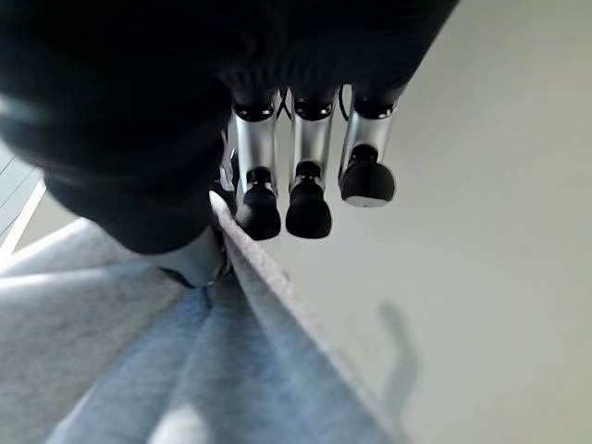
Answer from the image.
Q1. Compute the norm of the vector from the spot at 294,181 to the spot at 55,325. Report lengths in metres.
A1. 0.112

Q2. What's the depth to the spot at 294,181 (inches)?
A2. 5.9

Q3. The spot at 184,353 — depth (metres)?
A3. 0.089

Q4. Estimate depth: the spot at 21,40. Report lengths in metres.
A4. 0.039

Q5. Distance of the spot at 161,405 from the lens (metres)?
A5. 0.082

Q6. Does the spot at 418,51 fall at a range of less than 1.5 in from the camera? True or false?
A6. false

